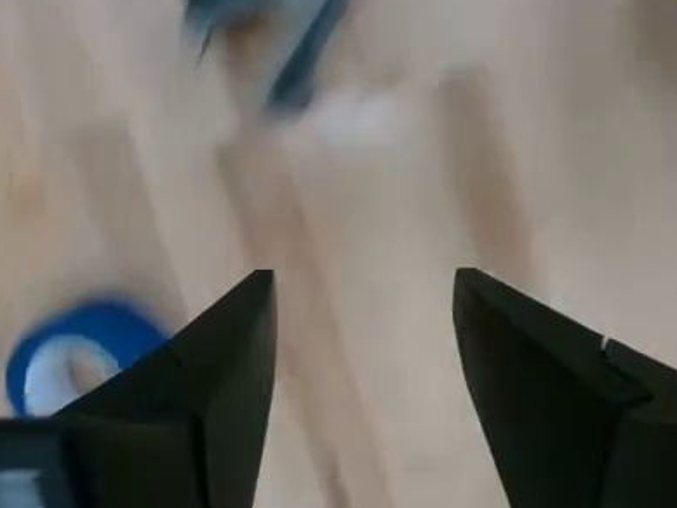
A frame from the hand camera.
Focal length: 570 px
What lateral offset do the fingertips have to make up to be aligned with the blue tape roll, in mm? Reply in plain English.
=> The lateral move that lines the hand up with the blue tape roll is 98 millimeters left.
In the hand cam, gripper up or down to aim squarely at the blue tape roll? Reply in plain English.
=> To line up on the blue tape roll, the camera view shows the gripper should go down.
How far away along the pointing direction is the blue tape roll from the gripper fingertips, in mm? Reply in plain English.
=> Along the tool axis, the blue tape roll sits beyond the tool tip by 96 millimeters.
